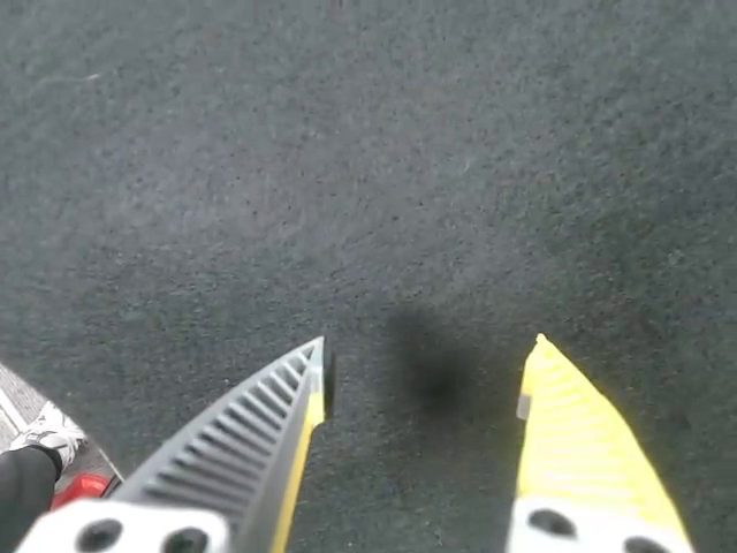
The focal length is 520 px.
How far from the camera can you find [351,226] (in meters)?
0.16

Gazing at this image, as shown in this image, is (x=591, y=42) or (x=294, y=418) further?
(x=591, y=42)

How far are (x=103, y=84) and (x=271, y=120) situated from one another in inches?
1.92

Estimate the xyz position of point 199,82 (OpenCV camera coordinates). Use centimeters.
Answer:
(-4.4, -5.3, 14.8)

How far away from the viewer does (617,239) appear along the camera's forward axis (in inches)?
6.02

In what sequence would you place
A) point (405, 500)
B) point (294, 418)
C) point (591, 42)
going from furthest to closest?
point (405, 500) → point (591, 42) → point (294, 418)

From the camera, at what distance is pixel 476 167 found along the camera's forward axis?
0.15m

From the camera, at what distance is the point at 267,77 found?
0.15 metres

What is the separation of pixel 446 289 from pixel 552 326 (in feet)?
0.11

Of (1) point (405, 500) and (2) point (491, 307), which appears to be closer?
(2) point (491, 307)

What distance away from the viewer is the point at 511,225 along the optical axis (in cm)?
15.4

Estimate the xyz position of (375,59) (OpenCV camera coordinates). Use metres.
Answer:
(0.006, -0.057, 0.143)

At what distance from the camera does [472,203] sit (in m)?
0.15

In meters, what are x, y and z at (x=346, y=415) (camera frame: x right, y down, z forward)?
(-0.003, 0.049, 0.175)

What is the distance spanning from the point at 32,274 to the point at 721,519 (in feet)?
0.79

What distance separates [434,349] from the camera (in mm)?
166

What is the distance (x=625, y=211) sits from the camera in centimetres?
15.1

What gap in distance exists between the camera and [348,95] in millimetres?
146

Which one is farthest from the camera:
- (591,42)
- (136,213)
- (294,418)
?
(136,213)

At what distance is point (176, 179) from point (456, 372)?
10.5 cm

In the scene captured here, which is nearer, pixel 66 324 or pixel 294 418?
pixel 294 418

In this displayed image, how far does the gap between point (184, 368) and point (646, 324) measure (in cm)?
14.6

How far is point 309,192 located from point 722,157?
116 millimetres
